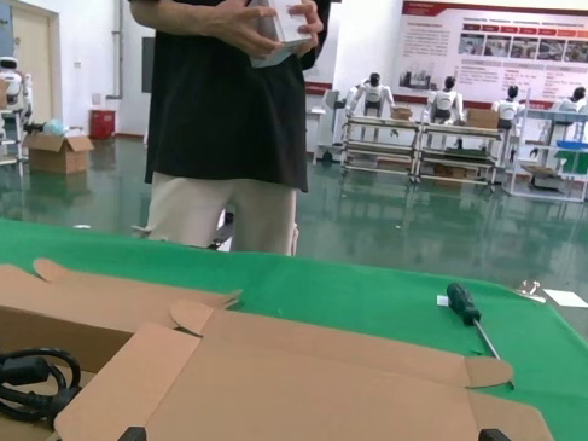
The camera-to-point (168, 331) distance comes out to 1.3 ft.
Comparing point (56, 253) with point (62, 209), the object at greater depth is point (62, 209).
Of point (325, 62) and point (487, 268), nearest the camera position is point (487, 268).
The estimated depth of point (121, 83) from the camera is 22.0 ft.
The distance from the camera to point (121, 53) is 21.7 ft.
